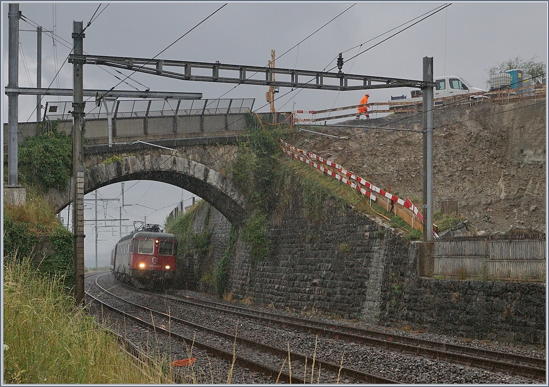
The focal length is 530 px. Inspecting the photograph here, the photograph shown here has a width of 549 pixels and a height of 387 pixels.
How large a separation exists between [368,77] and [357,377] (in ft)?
29.6

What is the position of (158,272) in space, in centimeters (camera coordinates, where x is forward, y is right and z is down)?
(2834, -620, 422)

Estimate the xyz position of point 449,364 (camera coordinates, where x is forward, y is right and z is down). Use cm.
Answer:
(877, 289, 283)

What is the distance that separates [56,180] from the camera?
65.8 ft

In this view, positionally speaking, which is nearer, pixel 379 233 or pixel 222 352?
pixel 222 352

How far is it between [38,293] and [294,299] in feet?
34.1

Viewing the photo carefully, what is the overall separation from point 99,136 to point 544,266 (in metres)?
16.8

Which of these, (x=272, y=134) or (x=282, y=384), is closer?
(x=282, y=384)

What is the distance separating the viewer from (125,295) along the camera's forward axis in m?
26.0

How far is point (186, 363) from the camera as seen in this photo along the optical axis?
373 inches

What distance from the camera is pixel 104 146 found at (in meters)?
21.1

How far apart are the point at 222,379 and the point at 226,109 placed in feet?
56.5

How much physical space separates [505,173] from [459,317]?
42.9 ft

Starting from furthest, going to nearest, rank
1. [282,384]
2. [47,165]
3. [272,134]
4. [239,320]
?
[272,134]
[47,165]
[239,320]
[282,384]

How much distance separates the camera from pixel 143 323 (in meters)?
14.9

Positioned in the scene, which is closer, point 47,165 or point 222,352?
point 222,352

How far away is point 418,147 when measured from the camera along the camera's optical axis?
2566 cm

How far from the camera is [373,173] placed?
940 inches

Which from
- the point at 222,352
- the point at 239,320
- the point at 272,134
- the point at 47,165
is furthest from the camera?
the point at 272,134

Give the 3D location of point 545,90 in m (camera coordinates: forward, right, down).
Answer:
(24.31, 12.40, -4.73)

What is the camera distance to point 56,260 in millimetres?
16531

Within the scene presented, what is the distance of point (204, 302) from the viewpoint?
2231 cm

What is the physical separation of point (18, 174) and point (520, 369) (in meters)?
17.5
